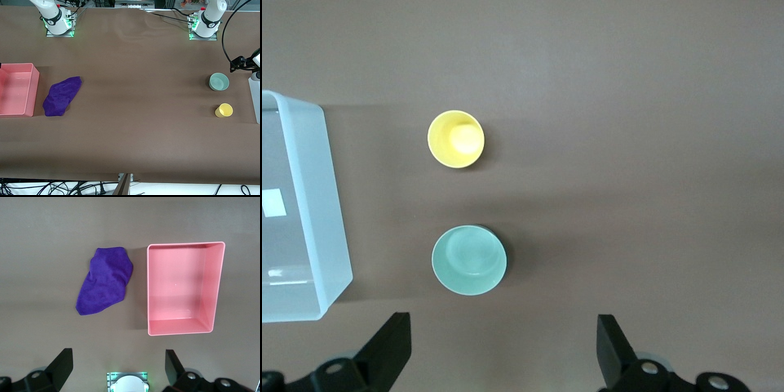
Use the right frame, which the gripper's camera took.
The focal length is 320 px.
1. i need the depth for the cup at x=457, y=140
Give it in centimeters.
49.9 cm
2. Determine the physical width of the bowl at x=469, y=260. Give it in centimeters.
12.4 cm
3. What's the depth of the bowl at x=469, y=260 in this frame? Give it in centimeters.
55.4 cm
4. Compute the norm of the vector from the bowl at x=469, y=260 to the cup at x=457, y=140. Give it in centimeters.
20.6 cm
